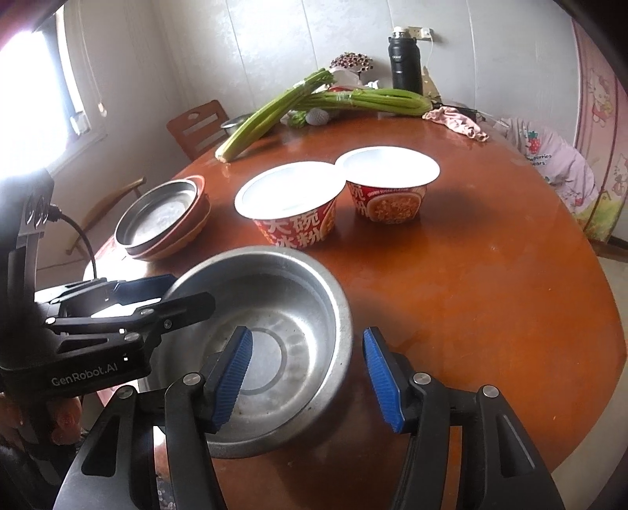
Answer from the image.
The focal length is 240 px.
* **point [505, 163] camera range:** 309 millimeters
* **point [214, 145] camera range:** 1150 millimeters
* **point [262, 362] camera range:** 160 millimeters
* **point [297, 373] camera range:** 150 millimeters
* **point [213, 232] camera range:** 294 millimeters
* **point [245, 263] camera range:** 178 millimeters
